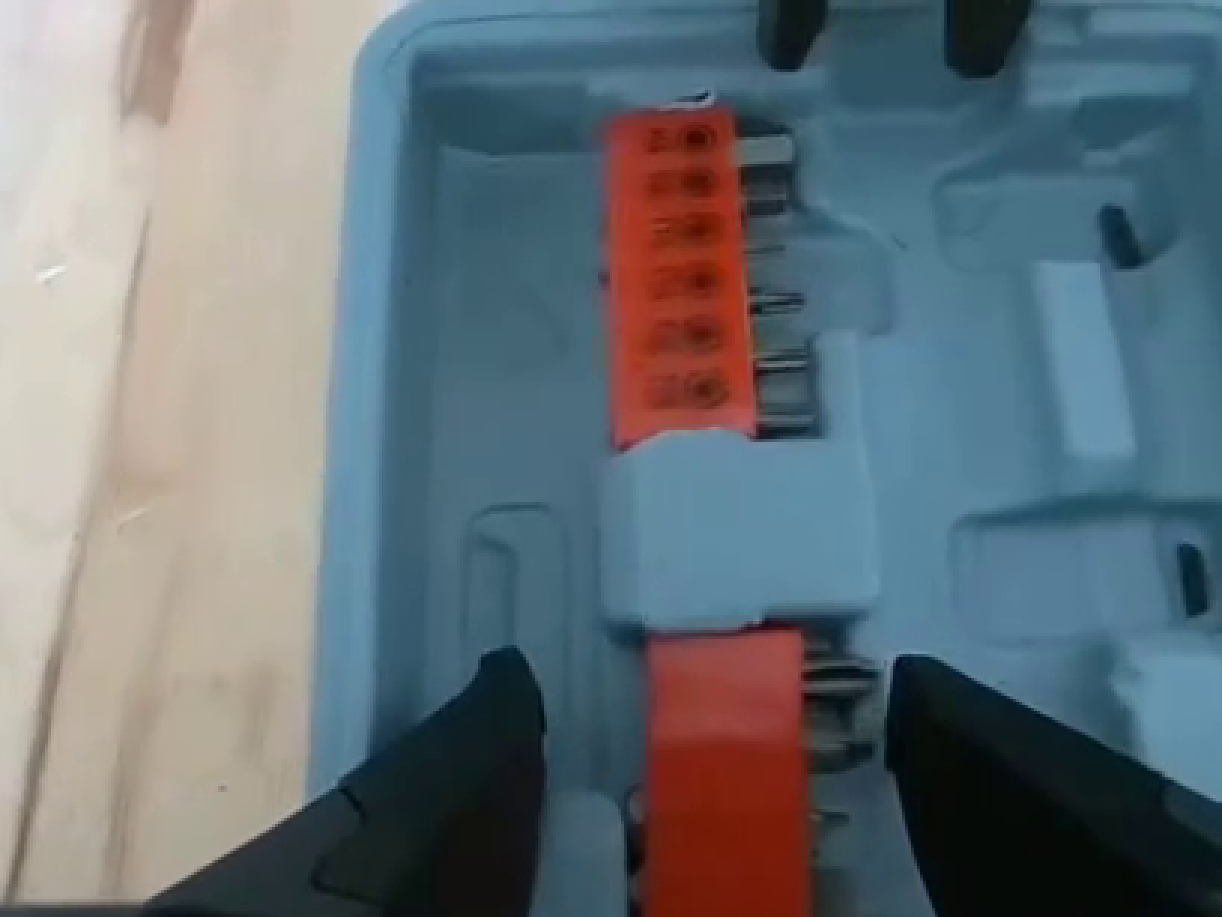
Measured across, the orange bit holder comes to 1.7 centimetres.
Relative to the camera, the orange bit holder sits at a depth of 11.7 centimetres.
